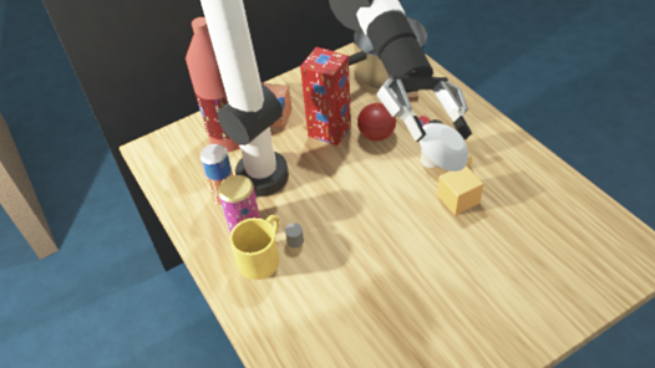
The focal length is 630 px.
Distance of pixel [250, 244] from the lens (m)?
Answer:
1.20 meters.
What's the straight distance from the block seen at [460, 190] over to the bowl seen at [445, 147] (m)?
Answer:
0.38 meters.
At what distance from the camera does the bowl seen at [445, 147] appear (m)?
Answer:
0.83 meters.
What is the depth value of the block seen at [460, 190] (m)?
Answer:
1.19 meters.
